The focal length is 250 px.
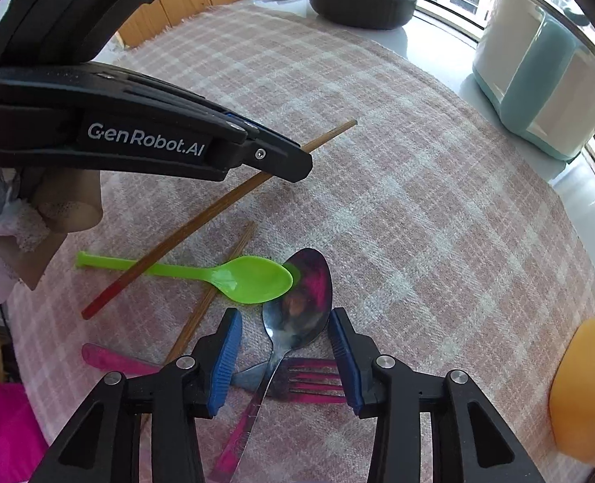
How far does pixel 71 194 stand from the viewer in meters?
0.059

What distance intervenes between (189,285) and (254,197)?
2.58 inches

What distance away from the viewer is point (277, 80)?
19.3 cm

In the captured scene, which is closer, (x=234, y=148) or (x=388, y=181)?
(x=234, y=148)

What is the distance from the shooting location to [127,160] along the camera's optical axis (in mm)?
49

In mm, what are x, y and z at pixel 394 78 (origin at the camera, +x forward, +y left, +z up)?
(188, -91, 152)

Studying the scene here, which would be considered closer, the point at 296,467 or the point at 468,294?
the point at 296,467

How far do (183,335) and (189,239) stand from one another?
0.191 ft

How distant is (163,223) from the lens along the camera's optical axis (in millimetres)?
152

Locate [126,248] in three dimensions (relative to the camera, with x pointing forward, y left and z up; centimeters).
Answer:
(14.8, 11.9, -0.4)

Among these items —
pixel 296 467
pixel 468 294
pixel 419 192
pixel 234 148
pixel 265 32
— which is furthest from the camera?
pixel 265 32

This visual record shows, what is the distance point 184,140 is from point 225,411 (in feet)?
0.427

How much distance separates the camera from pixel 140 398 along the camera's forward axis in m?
0.057

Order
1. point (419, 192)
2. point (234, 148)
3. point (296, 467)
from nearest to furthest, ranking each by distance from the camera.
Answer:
point (234, 148) < point (296, 467) < point (419, 192)

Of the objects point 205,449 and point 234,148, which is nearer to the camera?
point 234,148

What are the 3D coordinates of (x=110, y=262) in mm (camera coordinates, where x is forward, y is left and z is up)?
(141, 130, -13)

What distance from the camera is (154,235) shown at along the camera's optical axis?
149 millimetres

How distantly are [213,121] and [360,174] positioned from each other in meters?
0.112

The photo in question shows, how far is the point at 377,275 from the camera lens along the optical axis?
0.431 ft

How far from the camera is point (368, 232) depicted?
0.460 feet

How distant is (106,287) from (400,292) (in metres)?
0.190

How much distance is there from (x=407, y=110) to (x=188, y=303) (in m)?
0.212

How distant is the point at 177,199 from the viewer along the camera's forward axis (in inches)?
6.18
